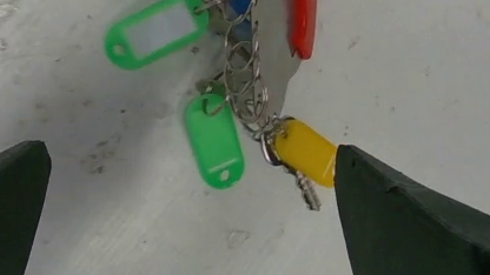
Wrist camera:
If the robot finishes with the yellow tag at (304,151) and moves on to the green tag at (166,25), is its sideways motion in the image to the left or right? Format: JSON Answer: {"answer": "left"}
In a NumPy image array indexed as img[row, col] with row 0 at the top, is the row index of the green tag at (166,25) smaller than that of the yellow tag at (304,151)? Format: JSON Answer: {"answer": "yes"}
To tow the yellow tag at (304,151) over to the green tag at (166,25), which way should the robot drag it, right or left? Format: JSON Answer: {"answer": "left"}
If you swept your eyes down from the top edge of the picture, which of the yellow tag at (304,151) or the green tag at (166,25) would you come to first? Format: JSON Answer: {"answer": "the green tag"}
